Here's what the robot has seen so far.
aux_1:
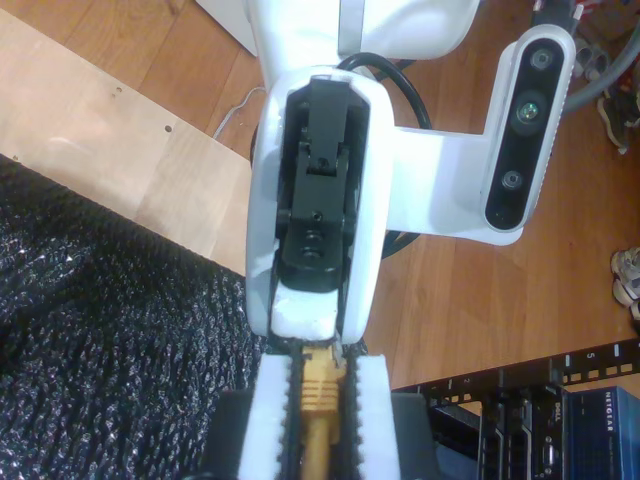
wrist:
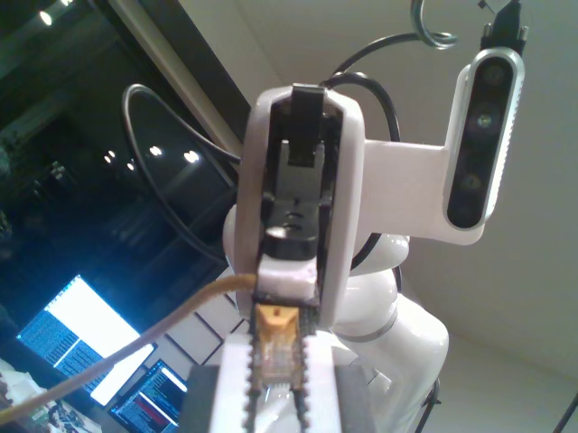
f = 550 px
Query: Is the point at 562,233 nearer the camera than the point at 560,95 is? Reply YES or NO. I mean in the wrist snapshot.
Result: NO
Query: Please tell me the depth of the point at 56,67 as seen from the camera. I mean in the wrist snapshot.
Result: roughly 2.85 m
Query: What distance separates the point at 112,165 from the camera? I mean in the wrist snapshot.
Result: roughly 3.01 m
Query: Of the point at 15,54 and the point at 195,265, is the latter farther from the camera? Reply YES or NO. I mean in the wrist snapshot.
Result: YES
